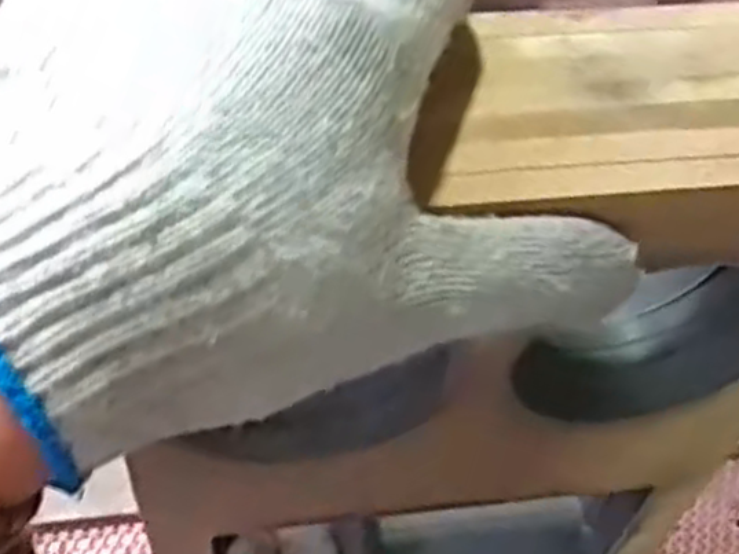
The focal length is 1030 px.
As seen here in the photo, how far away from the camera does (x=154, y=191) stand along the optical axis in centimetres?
17.3

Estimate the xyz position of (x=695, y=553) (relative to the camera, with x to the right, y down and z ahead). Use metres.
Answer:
(0.152, 0.129, 0.475)

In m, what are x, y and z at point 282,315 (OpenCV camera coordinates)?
(-0.016, 0.007, 0.183)

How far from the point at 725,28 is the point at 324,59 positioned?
0.120 meters

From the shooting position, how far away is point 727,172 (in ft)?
0.749

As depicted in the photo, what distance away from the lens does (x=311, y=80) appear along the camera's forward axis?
0.194 metres

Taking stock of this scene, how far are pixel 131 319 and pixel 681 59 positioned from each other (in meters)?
0.156

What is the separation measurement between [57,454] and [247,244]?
0.048 metres

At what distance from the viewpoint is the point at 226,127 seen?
184mm

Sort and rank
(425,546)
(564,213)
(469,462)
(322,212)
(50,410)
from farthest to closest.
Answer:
(425,546) > (469,462) > (564,213) > (322,212) > (50,410)

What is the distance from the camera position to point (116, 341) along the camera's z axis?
0.538ft

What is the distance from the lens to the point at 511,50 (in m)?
0.251

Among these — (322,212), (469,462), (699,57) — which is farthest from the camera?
(469,462)

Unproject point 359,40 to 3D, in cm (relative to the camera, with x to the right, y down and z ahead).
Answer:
(-0.2, -4.6, 20.2)

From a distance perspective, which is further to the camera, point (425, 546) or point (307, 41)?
point (425, 546)

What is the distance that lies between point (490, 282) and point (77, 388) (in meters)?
0.090

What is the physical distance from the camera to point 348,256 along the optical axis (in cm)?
19.3

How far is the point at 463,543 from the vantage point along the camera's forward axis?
0.426 metres

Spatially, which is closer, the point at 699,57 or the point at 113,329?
the point at 113,329

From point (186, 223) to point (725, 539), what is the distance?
0.389m

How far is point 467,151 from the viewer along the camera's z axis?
0.229 metres
